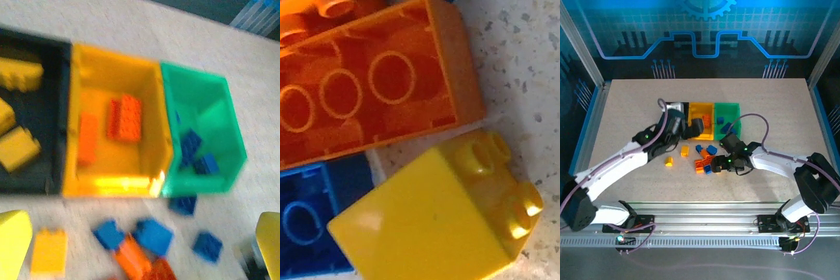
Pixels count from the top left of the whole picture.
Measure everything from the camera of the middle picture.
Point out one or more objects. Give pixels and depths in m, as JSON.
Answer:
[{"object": "orange brick", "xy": [346, 98], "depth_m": 0.114}, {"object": "yellow brick", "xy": [434, 232], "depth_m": 0.093}]

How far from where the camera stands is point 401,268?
98mm

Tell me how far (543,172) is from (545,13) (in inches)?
1.70

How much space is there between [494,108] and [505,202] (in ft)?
0.10

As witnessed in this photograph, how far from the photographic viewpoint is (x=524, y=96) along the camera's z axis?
110 mm

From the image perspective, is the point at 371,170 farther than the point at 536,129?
Yes

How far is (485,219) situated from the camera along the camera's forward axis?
0.286ft

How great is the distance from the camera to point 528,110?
11.0cm

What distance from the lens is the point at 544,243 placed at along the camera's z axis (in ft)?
0.37

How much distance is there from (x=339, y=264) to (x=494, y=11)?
0.08 metres

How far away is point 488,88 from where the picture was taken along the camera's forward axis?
4.50 inches

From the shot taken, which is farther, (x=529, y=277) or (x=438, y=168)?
(x=529, y=277)

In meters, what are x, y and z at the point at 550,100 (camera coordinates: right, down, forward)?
(0.035, -0.011, 0.107)

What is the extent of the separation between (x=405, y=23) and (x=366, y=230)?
0.05 m

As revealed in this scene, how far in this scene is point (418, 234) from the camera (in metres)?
0.10

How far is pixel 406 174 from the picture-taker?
3.70 inches

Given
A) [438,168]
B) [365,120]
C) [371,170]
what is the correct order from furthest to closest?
1. [371,170]
2. [365,120]
3. [438,168]

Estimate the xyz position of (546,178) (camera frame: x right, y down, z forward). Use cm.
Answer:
(3.6, 1.1, 11.0)
